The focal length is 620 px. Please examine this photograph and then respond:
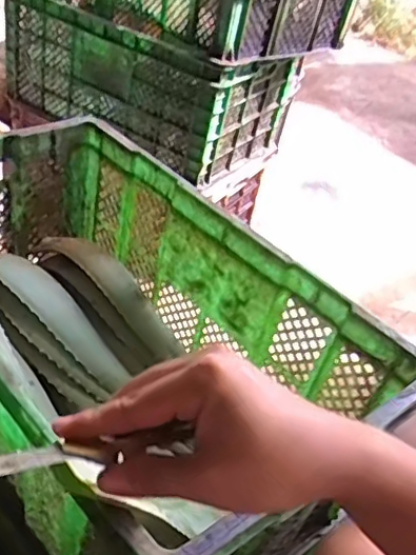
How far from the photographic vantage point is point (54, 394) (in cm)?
82.6

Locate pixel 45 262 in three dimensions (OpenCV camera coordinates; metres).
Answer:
(-0.261, -0.023, 0.980)

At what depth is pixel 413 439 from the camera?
1468 mm

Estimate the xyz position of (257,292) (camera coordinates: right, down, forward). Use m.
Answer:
(0.063, 0.022, 0.824)

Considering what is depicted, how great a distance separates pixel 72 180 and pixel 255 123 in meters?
0.736

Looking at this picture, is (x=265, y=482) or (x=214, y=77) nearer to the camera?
(x=265, y=482)

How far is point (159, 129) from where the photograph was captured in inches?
59.18

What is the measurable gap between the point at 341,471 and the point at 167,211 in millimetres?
657

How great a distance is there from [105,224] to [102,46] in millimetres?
619

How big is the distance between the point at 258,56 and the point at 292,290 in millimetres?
787

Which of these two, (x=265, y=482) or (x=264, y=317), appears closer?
(x=265, y=482)

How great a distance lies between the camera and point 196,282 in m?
0.905

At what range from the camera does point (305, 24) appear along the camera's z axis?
4.757 feet

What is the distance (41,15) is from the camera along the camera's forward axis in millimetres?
1526

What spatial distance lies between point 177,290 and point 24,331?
0.238m

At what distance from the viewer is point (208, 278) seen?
886 millimetres

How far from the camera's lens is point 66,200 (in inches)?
40.98

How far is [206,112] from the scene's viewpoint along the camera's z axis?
1403mm

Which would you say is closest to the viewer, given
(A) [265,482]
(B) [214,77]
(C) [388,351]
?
(A) [265,482]

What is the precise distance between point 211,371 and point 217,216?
55.6cm

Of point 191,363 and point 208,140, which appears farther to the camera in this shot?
point 208,140

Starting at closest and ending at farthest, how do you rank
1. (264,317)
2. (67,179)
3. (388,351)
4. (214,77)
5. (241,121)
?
(388,351)
(264,317)
(67,179)
(214,77)
(241,121)

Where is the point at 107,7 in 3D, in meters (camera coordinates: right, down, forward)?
(-0.281, -0.731, 1.782)
